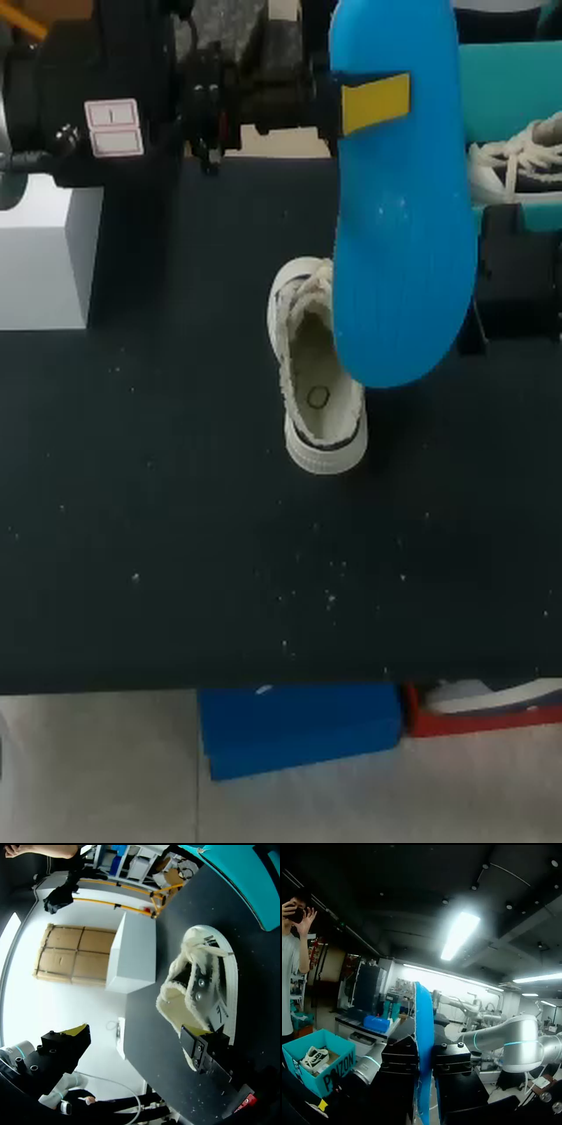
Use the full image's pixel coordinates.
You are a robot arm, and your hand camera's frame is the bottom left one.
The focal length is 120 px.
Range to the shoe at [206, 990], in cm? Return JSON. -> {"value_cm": 13.7}
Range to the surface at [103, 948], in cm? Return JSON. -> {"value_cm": 149.3}
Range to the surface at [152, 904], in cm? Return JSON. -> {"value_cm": 181.9}
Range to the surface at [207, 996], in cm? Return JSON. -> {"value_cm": 13.6}
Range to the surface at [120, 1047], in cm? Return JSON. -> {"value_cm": 131.1}
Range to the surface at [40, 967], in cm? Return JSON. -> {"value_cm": 119.4}
